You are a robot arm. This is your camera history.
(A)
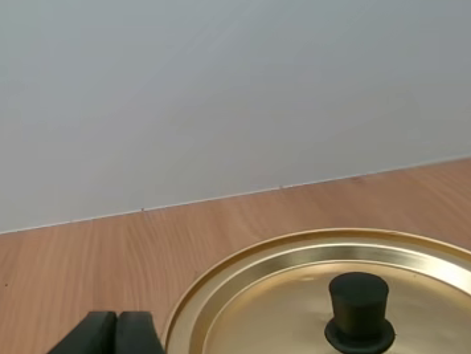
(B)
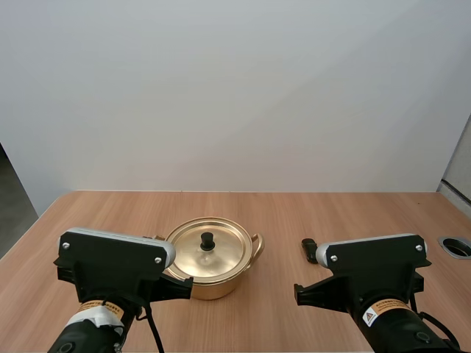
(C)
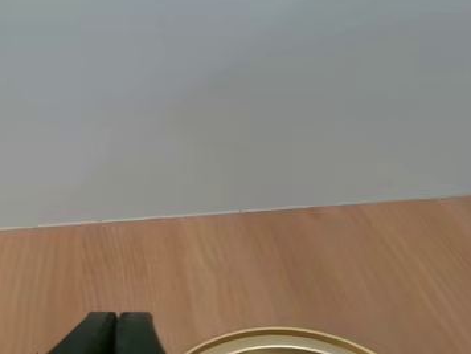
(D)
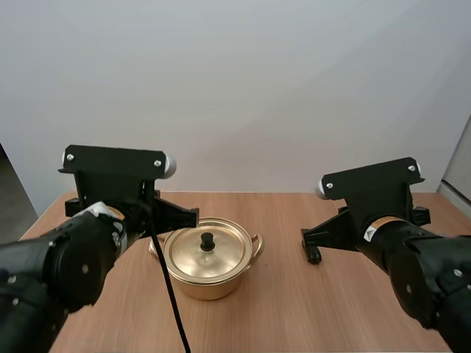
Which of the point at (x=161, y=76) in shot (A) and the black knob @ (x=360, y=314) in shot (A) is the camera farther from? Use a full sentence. Of the point at (x=161, y=76) in shot (A) and the black knob @ (x=360, y=314) in shot (A), the camera is farther from the point at (x=161, y=76) in shot (A).
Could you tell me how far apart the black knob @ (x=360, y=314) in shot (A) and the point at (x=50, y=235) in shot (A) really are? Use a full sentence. distance from the black knob @ (x=360, y=314) in shot (A) to the point at (x=50, y=235) in shot (A) is roughly 0.341 meters
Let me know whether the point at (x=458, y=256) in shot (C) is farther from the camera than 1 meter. No
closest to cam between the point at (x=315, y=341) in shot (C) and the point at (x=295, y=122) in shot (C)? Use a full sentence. Out of the point at (x=315, y=341) in shot (C) and the point at (x=295, y=122) in shot (C), closest to the camera is the point at (x=315, y=341) in shot (C).
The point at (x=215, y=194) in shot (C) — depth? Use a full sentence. The camera's distance to the point at (x=215, y=194) in shot (C) comes out to 0.495 meters.
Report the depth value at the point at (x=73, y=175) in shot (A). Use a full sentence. The z-distance from the camera to the point at (x=73, y=175) in shot (A) is 0.470 meters.
